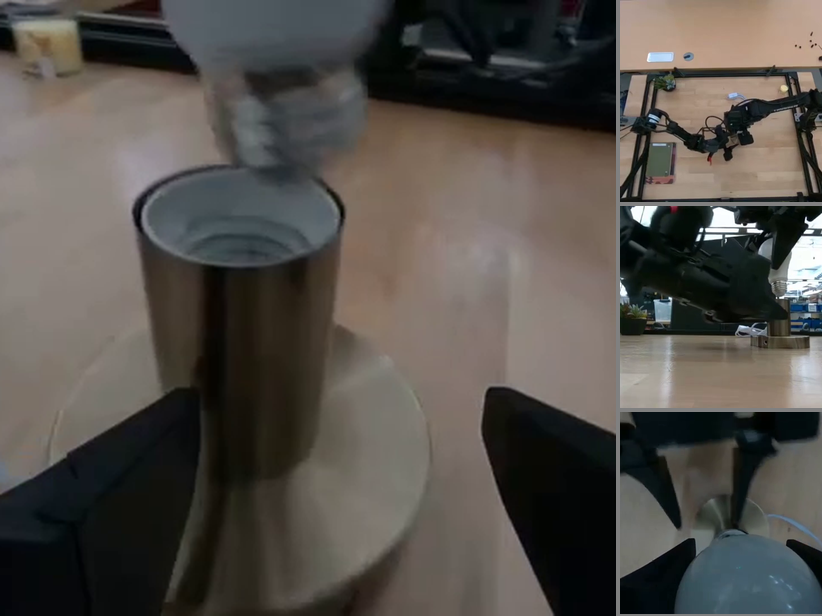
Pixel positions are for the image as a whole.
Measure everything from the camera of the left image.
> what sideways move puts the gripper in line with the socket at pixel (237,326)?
Close to 20 millimetres left.
